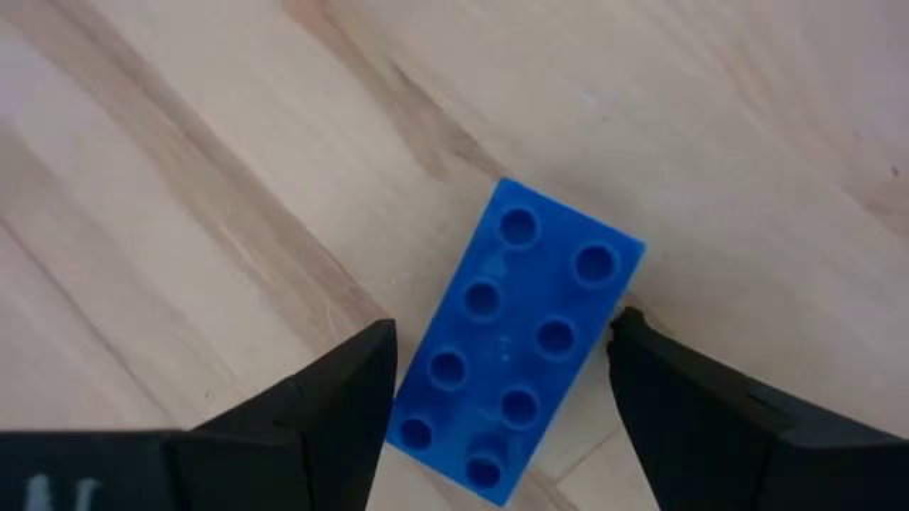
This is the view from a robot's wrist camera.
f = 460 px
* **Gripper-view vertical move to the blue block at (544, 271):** up
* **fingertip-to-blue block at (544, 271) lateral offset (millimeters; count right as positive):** +6
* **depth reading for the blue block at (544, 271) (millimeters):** 86
